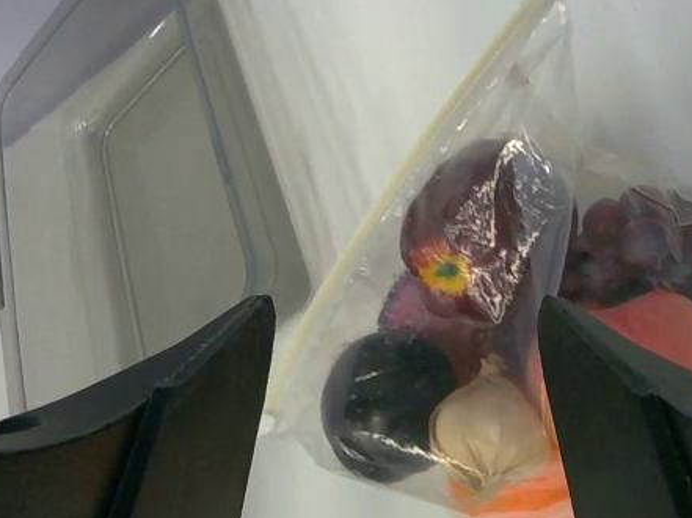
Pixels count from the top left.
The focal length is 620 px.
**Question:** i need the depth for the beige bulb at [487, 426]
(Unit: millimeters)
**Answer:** The depth of the beige bulb at [487, 426] is 232 millimetres.

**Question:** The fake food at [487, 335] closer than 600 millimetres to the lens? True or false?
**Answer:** true

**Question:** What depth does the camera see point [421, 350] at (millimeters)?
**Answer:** The distance from the camera to point [421, 350] is 273 millimetres.

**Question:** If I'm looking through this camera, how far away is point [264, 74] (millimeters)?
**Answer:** The distance between the lens and point [264, 74] is 553 millimetres.

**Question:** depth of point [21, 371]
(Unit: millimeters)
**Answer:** Looking through the camera, point [21, 371] is about 559 millimetres away.

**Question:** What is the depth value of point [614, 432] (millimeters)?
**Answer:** Along the camera's viewing axis, point [614, 432] is 94 millimetres out.

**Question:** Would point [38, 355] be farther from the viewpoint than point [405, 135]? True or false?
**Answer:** true

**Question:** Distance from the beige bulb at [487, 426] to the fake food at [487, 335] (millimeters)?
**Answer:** Taking depth into account, the fake food at [487, 335] and the beige bulb at [487, 426] are 37 millimetres apart.

